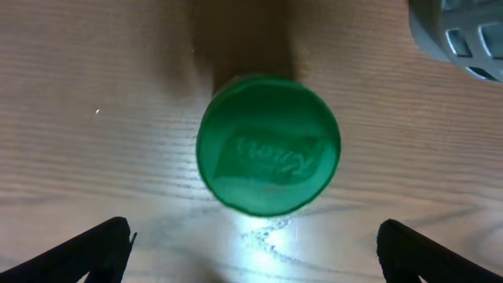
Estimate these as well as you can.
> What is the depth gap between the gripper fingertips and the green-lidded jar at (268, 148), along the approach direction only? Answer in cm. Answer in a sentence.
Measured along the approach axis, the fingertips are short of the green-lidded jar at (268, 148) by 3.1 centimetres.
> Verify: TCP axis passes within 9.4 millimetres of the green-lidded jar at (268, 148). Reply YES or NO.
NO
